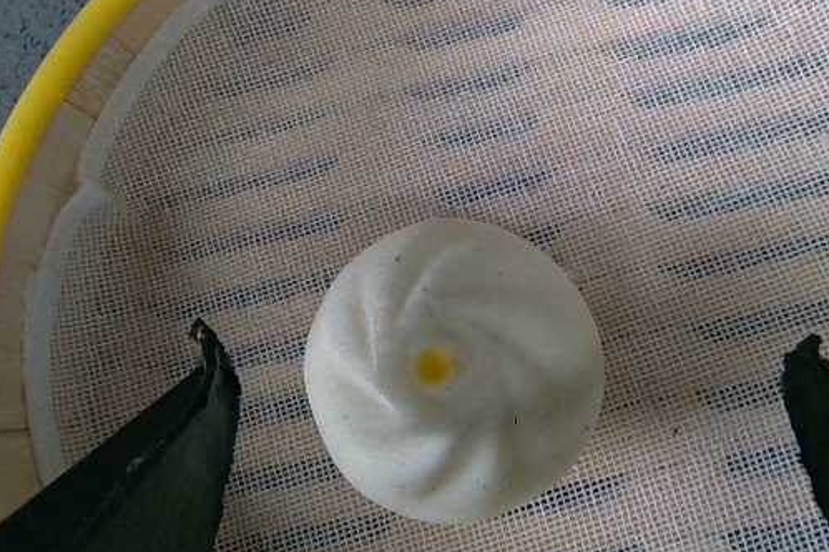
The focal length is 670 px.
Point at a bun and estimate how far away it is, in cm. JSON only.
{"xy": [456, 393], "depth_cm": 10.9}
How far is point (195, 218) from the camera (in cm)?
16.2
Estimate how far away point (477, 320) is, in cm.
11.4
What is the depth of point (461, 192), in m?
0.16
